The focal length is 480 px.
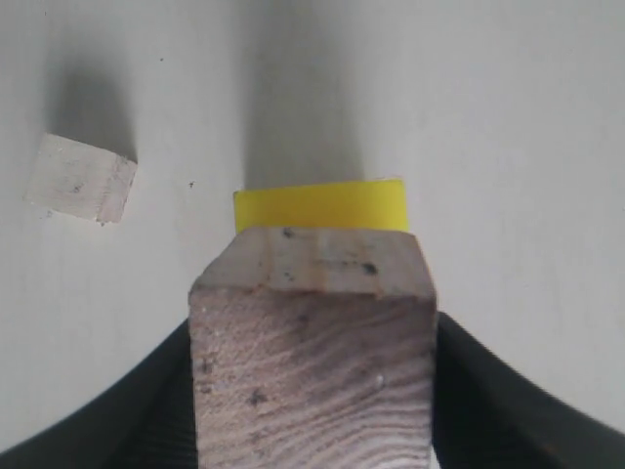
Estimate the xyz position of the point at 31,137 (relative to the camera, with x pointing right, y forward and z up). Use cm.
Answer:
(-17.2, 30.0, 4.8)

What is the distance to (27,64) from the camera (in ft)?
0.992

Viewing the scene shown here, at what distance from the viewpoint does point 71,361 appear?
29.4 centimetres

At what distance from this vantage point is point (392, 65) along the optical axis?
321mm

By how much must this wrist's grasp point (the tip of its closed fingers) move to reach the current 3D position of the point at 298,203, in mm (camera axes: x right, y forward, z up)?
(-6, 50, 38)

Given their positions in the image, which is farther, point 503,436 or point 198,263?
point 198,263

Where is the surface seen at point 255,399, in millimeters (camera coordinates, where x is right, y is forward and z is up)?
(-11, 97, -37)

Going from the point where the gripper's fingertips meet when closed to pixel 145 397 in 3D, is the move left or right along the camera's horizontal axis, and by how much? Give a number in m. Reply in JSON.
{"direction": "left", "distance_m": 0.029}

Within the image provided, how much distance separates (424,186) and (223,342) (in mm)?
247

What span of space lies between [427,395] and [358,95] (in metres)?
0.250

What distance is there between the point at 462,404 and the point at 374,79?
0.856 ft

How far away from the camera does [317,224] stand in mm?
170

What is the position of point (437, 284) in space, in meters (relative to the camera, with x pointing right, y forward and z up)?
(0.083, 0.316, -0.046)

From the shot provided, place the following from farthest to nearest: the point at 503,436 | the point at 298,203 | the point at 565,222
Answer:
the point at 565,222 → the point at 298,203 → the point at 503,436

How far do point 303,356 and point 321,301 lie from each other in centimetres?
1.3

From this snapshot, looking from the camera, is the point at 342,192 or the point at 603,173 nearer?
the point at 342,192

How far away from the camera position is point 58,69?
0.996 feet

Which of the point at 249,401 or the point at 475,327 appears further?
the point at 475,327

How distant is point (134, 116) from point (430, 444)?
0.269 metres

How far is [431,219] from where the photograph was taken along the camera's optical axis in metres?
0.318

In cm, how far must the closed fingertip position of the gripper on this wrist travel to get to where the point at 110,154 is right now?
19.3

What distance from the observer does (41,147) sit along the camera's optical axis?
0.857 feet

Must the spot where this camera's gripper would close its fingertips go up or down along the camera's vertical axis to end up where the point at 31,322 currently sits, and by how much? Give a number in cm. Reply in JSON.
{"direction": "down", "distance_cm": 3.2}

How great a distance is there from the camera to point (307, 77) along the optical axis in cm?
31.6

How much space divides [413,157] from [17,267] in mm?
257

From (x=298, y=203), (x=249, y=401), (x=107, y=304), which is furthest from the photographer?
(x=107, y=304)

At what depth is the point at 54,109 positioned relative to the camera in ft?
0.991
